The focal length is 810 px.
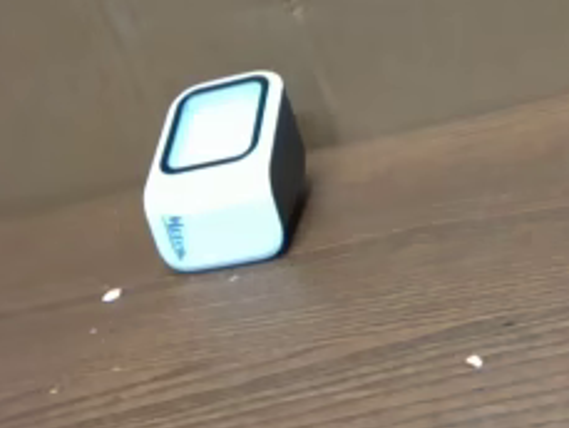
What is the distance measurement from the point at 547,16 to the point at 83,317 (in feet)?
1.267

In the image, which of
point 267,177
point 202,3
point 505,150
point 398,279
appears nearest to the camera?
point 398,279

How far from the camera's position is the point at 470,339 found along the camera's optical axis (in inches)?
15.45

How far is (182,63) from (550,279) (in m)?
0.367

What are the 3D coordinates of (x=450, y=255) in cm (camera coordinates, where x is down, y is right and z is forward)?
(2.4, 9.7, 46.3)

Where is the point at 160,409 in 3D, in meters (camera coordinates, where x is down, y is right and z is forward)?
(0.101, -0.062, 0.437)

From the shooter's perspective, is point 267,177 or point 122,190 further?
point 122,190

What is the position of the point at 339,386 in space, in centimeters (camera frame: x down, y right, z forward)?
(8.4, 2.8, 39.9)

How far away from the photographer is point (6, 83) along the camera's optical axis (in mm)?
710

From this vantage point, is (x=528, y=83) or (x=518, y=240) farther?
(x=528, y=83)

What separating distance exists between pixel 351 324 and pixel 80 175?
37.9 cm

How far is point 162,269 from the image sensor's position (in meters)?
0.570

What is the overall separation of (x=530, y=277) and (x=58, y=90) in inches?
17.60

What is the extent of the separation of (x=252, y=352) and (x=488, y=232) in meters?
0.152

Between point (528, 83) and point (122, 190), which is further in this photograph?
point (122, 190)

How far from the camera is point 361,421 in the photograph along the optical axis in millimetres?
373

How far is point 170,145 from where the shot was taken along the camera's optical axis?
566 millimetres

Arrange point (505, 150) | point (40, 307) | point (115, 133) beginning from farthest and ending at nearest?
point (115, 133), point (40, 307), point (505, 150)

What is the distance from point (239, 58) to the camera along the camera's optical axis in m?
0.644

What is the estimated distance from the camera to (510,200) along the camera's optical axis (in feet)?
1.611

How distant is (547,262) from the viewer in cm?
42.2

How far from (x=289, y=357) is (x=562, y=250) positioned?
0.158m

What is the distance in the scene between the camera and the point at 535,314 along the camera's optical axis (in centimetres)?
39.0
